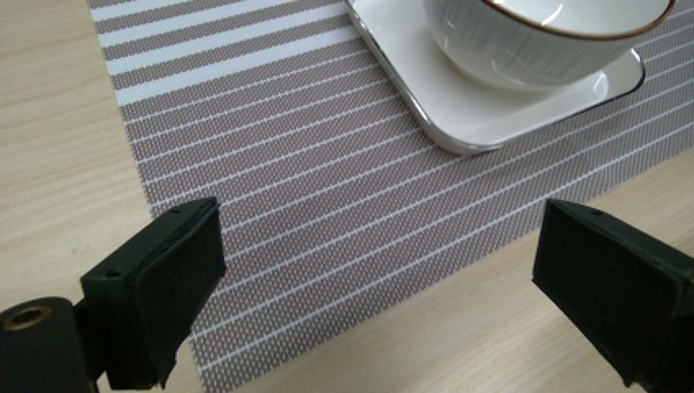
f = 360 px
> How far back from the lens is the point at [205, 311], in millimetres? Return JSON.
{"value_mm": 150}
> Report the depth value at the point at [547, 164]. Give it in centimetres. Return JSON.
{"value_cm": 19.7}
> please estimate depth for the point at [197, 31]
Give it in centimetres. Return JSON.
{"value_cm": 21.4}
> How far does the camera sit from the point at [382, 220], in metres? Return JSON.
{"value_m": 0.174}
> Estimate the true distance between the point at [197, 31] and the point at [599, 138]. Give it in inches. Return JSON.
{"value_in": 9.8}
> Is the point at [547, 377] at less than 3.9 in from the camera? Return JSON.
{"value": false}
